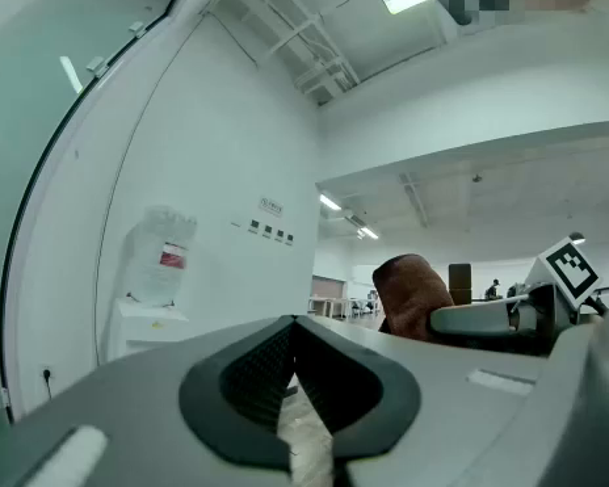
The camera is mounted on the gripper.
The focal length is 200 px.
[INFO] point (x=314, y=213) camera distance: 81.0 inches
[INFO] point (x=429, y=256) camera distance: 220.9 inches
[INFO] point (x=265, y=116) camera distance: 60.5 inches
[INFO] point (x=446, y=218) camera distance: 202.9 inches
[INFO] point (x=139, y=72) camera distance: 27.5 inches
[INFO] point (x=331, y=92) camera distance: 80.2 inches
